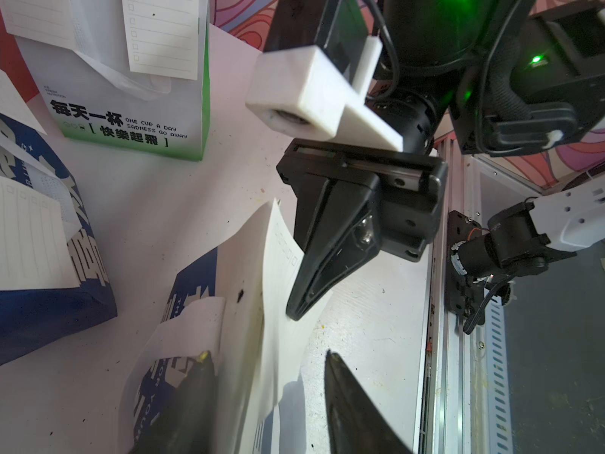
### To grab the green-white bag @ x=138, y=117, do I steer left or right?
Left

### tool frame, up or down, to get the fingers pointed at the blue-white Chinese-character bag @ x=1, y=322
Down

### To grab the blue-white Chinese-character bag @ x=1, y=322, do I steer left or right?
Left

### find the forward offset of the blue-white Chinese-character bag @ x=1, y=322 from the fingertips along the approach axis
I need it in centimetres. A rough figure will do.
~6 centimetres

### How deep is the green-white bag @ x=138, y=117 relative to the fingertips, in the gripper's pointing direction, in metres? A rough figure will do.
~0.31 metres

